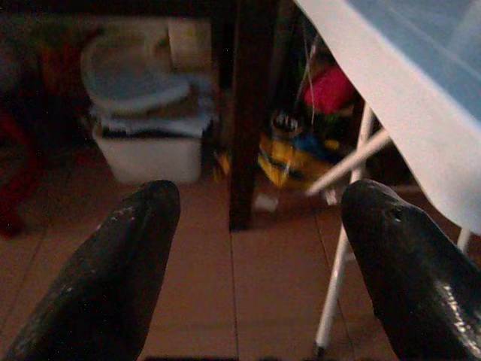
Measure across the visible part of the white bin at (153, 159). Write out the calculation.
Actual span: about 28.8 cm
Opposite edges: (102, 152), (200, 167)
Span in the image = sqrt((200 - 102)^2 + (167 - 152)^2) = 99 px
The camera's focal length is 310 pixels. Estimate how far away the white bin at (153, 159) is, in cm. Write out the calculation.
Distance = focal length * actual span / span in the image = 310 * 28.8 / 99 = 90.2 cm
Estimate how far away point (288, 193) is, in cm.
98.1
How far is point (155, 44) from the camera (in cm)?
102.0
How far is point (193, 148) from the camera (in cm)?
88.9
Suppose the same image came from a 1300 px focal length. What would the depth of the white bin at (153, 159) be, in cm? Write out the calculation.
Distance = focal length * actual span / span in the image = 1300 * 28.8 / 99 = 378.2 cm
